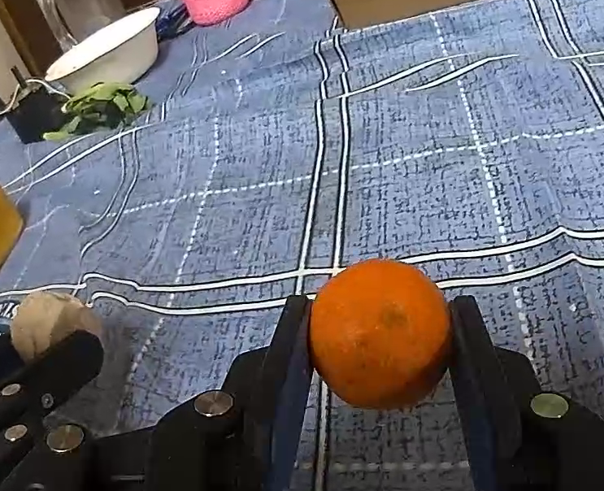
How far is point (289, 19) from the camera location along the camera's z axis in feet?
1.529

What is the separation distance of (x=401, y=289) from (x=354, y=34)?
10.97 inches

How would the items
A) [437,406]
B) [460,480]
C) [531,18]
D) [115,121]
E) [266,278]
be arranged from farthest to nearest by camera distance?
[115,121]
[531,18]
[266,278]
[437,406]
[460,480]

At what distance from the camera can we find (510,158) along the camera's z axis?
21.7 centimetres

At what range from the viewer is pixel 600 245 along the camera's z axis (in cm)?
16.6

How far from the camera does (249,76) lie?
0.363 meters

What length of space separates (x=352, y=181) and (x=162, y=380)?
0.133 metres

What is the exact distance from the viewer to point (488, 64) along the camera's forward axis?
272 mm

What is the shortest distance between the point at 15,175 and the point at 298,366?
44.5 cm

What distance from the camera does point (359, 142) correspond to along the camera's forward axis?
272 millimetres

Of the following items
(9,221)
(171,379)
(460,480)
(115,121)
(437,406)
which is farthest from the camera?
(115,121)

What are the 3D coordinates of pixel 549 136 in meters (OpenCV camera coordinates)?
(0.120, -0.052, 0.218)

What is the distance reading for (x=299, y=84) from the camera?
1.087 feet

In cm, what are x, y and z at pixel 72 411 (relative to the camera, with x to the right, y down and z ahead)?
(-10.8, 7.9, 20.7)

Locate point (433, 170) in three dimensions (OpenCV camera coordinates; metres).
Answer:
(0.063, -0.036, 0.233)

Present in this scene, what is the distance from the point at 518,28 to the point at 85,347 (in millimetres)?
311

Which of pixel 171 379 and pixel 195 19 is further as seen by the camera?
pixel 195 19

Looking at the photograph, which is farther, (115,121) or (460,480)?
(115,121)

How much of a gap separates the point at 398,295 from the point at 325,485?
0.082 metres

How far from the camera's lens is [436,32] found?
313 millimetres

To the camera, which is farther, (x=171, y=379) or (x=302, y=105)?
(x=302, y=105)

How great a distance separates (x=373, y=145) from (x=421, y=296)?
6.85 inches

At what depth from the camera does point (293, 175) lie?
276 mm
